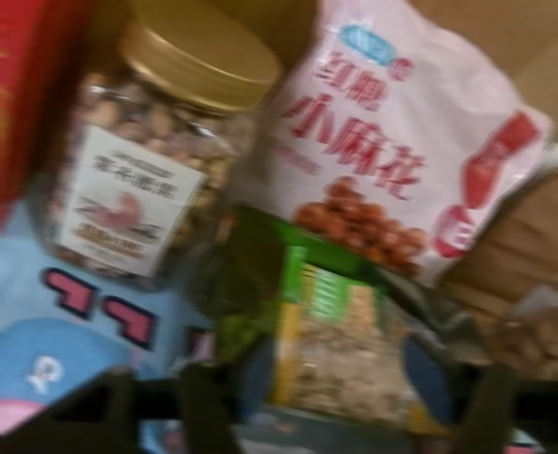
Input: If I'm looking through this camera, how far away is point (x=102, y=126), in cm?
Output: 17.9 cm.
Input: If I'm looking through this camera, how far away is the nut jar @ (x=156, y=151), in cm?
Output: Roughly 19.1 cm.
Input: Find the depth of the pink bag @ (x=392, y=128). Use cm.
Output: It's roughly 24.9 cm from the lens.
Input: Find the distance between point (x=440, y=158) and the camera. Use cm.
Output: About 26.9 cm from the camera.
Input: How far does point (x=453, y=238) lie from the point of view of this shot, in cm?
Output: Around 29.3 cm.
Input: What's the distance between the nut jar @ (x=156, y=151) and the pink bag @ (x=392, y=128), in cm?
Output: Looks like 14.3 cm.
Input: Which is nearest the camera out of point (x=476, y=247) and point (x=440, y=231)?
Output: Point (x=440, y=231), by the look of it.
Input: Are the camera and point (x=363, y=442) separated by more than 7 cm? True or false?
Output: True.
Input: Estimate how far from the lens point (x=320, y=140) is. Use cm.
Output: Maybe 25.0 cm.
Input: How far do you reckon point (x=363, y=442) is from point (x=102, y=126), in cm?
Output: approx 19.2 cm
